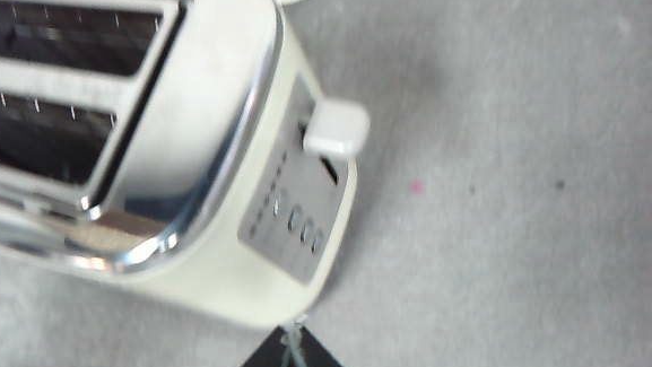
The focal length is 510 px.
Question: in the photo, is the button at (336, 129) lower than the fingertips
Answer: no

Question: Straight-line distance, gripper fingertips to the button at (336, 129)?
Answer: 131mm

